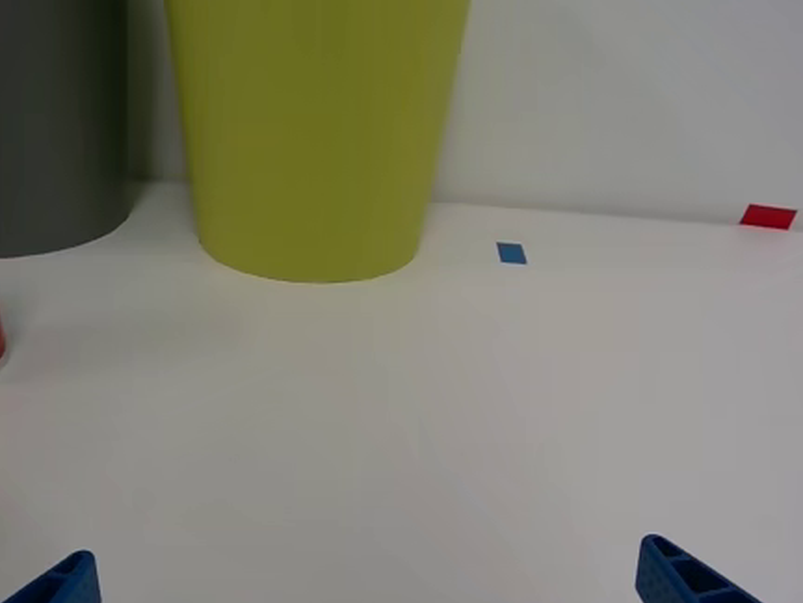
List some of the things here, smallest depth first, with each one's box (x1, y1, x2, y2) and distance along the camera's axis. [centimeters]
1. blue tape piece: [496, 242, 528, 264], 53.0 cm
2. red tape piece: [740, 205, 797, 231], 63.3 cm

